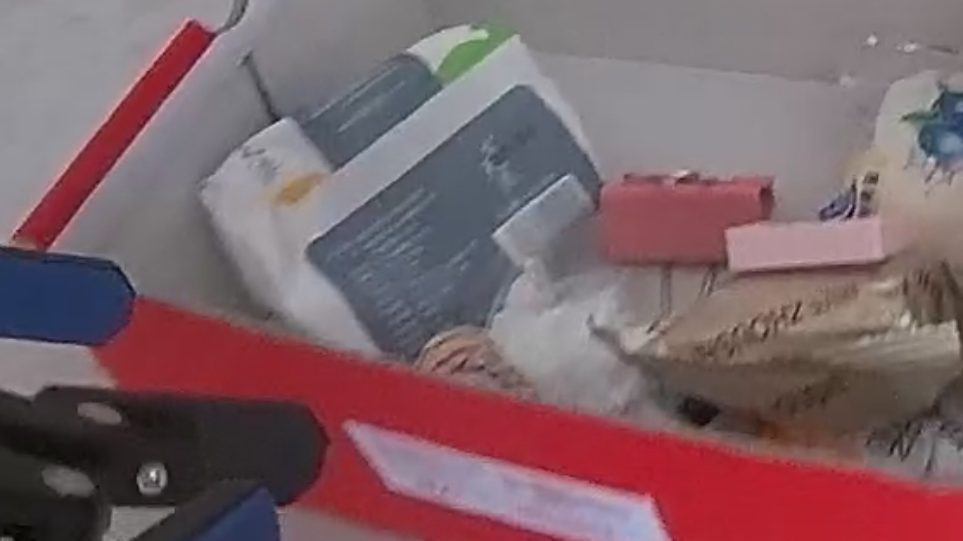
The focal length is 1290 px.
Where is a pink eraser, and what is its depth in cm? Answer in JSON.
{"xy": [813, 244], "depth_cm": 33.0}
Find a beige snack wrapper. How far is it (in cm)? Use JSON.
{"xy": [813, 343], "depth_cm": 31.2}
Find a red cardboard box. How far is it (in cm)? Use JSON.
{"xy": [602, 472], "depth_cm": 27.1}
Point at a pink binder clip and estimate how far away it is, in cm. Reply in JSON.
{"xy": [682, 220], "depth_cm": 40.2}
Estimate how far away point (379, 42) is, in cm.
47.2
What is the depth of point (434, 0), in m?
0.497
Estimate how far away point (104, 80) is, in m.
0.551
